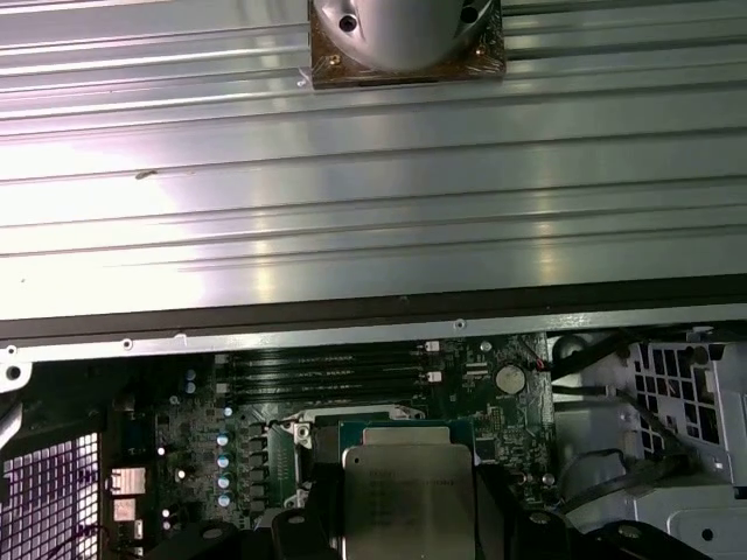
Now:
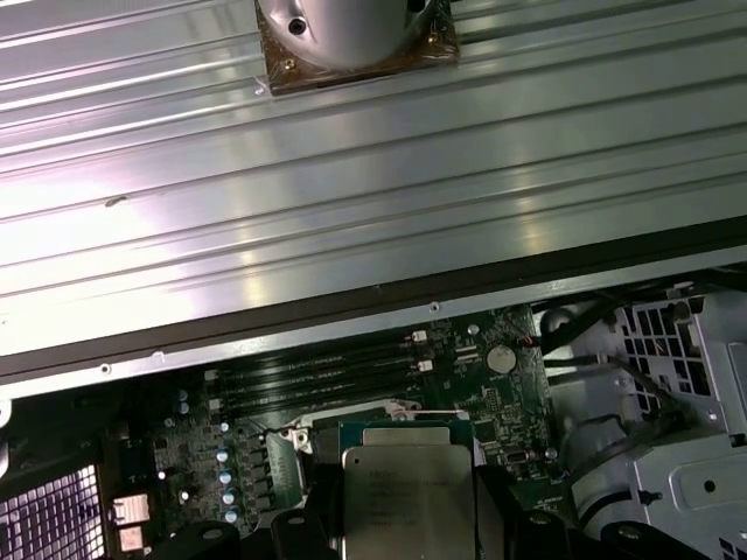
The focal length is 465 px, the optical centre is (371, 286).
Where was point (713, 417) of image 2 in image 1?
[719, 466]
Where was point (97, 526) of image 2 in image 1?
[93, 494]
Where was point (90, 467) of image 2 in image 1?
[93, 435]
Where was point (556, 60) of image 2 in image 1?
[600, 86]
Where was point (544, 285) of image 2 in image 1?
[570, 316]
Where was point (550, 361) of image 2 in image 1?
[558, 387]
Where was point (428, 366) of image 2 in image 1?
[437, 378]
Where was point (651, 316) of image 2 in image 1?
[667, 356]
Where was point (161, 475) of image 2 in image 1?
[160, 451]
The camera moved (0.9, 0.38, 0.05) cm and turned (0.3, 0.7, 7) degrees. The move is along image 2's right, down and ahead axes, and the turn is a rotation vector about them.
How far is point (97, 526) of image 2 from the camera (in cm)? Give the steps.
In image 1: (93, 494)
Lens distortion: small
With the camera's turn undone = (93, 494) rotated by (-0.3, -0.7, -7) degrees = (112, 531)
Disparity in x = 112 − 97 = 15 px
Pixels from centre = 112 − 371 = -259 px
Depth = (focal length × move right − pixels from centre × move ahead) ÷ disparity = (465 × 0.9 − (-259) × 0.05) ÷ 15 = (418.5 − (-12.95)) ÷ 15 = 431.45 ÷ 15 = 28.8 cm
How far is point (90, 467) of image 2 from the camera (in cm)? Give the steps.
In image 1: (93, 435)
Lens distortion: small
With the camera's turn undone = (93, 435) rotated by (-0.3, -0.7, -7) degrees = (105, 472)
Disparity in x = 105 − 90 = 15 px
Pixels from centre = 105 − 371 = -266 px
Depth = (focal length × move right − pixels from centre × move ahead) ÷ disparity = (465 × 0.9 − (-266) × 0.05) ÷ 15 = (418.5 − (-13.3)) ÷ 15 = 431.8 ÷ 15 = 28.8 cm
